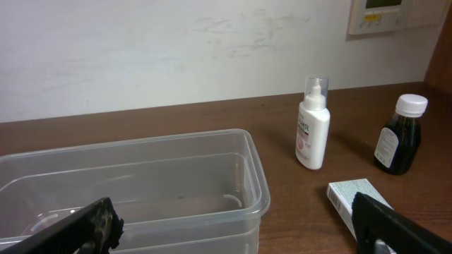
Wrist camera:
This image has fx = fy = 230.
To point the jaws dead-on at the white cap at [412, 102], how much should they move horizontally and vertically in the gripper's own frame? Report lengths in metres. In the gripper's own frame, pointing the fingers straight at the white cap at [412, 102] calls for a shift of 0.237 metres to the right and 0.021 metres down.
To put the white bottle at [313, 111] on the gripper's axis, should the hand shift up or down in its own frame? Move down.
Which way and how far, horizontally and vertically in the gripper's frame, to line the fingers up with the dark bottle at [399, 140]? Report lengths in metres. You'd move 0.236 metres to the right and 0.074 metres down.
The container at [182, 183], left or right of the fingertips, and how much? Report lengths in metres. Should be 0.057 metres to the left.
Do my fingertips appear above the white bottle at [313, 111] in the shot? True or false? False.
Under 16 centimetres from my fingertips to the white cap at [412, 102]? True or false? false
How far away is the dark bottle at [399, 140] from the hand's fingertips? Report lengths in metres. approx 0.319 metres
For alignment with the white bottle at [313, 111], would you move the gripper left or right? Easy: right.
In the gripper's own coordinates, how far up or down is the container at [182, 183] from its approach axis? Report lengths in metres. For the arm to point straight at the container at [182, 183], its up/down shift in the gripper's own frame is 0.128 metres down.
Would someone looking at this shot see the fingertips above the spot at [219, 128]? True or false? False.
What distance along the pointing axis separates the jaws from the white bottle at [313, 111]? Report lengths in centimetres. 22.4 centimetres more.
